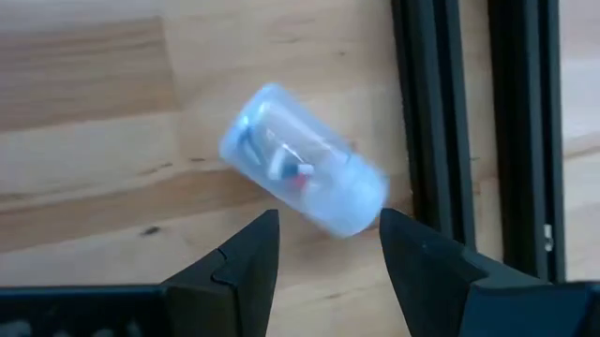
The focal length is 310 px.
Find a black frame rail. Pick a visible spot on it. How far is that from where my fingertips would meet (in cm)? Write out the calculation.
Where the fingertips would meet: pixel (335, 220), depth ~ 10.9 cm
Black frame rail: pixel (441, 132), depth ~ 13.5 cm
Ahead = object depth - fingertip depth = 13.5 - 10.9 = 2.6 cm
Right of the fingertips ~ 4.9 cm
Down from the fingertips ~ -3.5 cm
Straight-line distance = sqrt(ahead**2 + right**2 + down**2) = sqrt(2.6**2 + 4.9**2 + (-3.5)**2) = 6.6 cm
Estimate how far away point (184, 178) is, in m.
0.131
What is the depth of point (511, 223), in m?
0.167
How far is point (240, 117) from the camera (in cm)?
13.3
